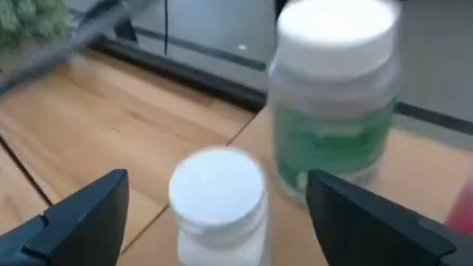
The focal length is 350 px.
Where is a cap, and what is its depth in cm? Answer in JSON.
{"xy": [337, 22], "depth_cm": 15.2}
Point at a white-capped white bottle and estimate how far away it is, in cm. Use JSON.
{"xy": [218, 194], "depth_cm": 13.8}
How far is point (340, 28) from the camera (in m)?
0.148
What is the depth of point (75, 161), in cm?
35.9
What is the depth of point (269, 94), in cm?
18.3
